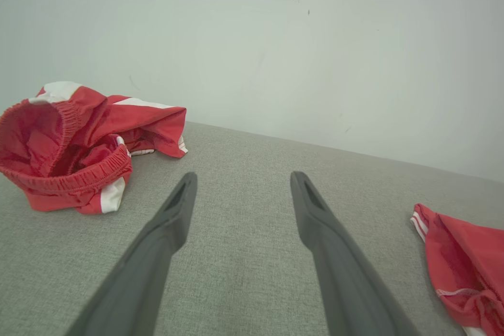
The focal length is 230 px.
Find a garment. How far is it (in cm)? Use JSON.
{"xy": [68, 135], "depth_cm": 20.6}
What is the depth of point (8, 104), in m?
0.628
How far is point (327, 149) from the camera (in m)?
0.447
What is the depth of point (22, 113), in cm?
19.3
